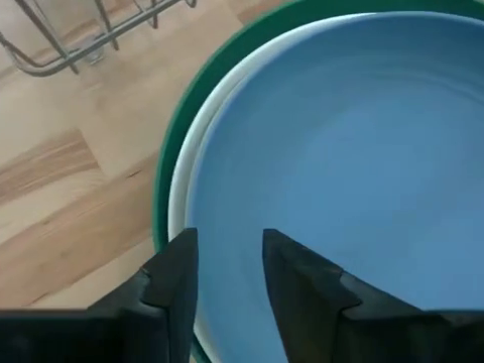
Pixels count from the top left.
the light blue plate at [361, 155] forward distance from tips along the gripper's axis:
6.5cm.
end effector lateral offset to the light blue plate at [361, 155]:
Right by 7.1cm.
EE-frame vertical error the light blue plate at [361, 155]:
Up by 1.2cm.
